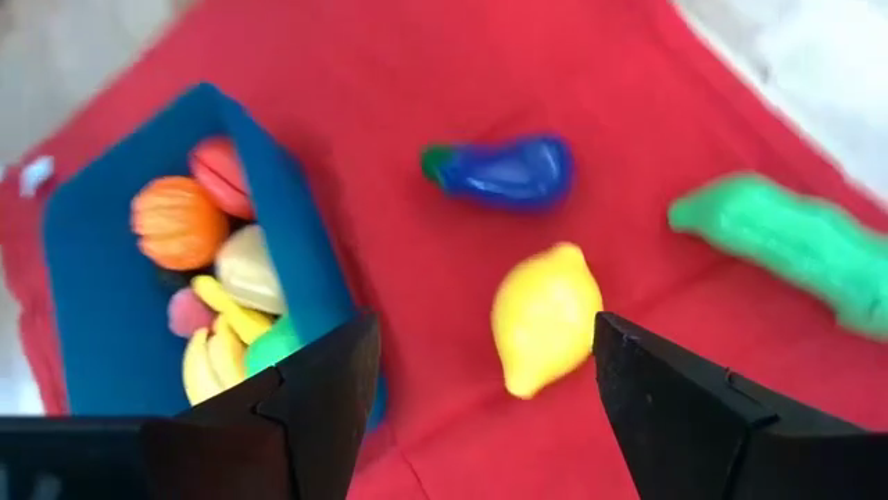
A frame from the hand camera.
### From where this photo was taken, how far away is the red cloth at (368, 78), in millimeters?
259 mm

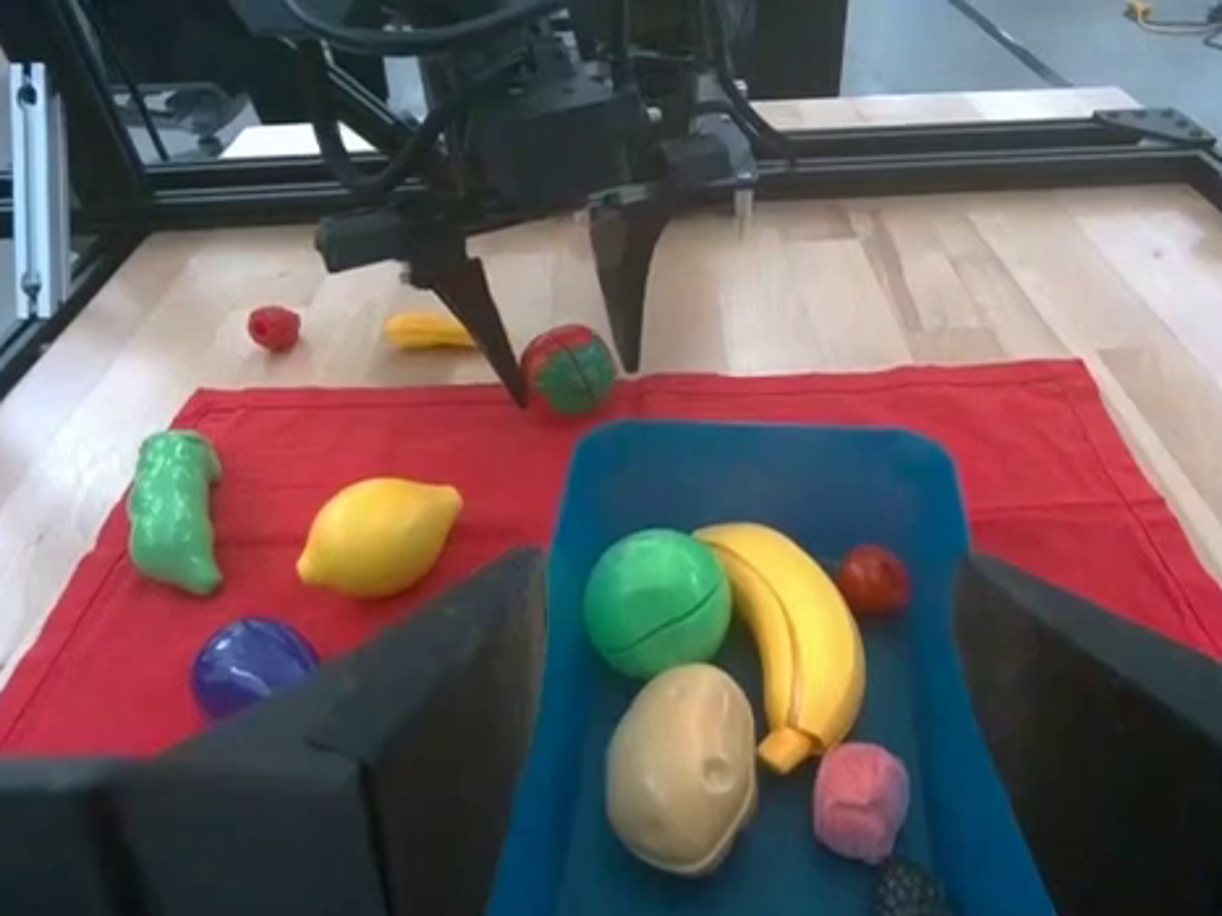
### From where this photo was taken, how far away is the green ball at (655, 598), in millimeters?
264 mm

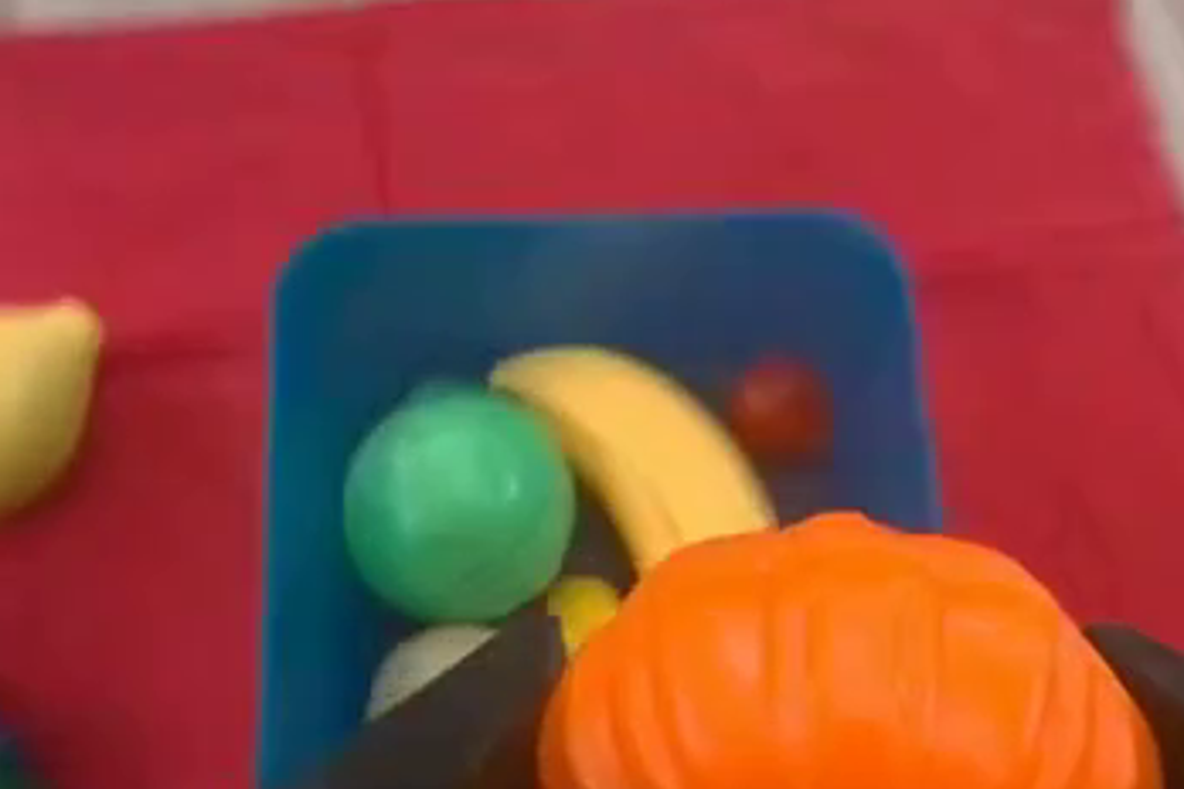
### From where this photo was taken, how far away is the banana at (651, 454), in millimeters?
239 mm

